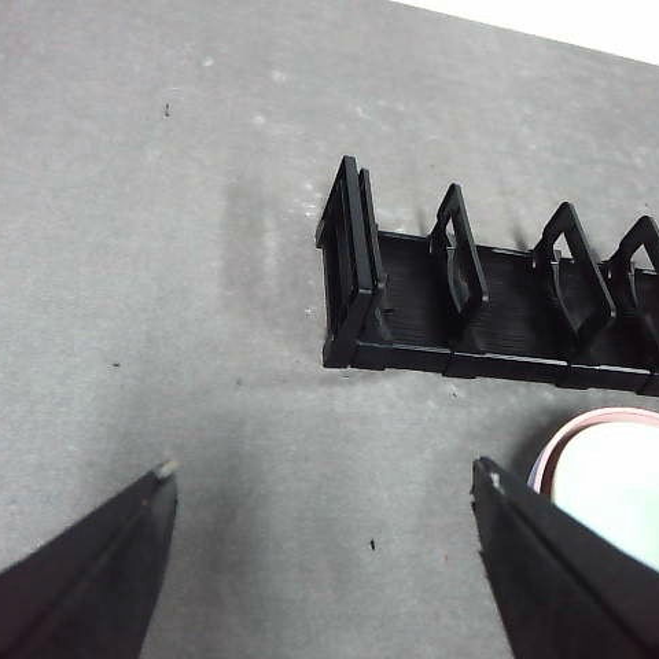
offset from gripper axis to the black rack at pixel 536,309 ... right: 155 mm and down: 78 mm
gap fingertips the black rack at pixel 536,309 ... 379 mm
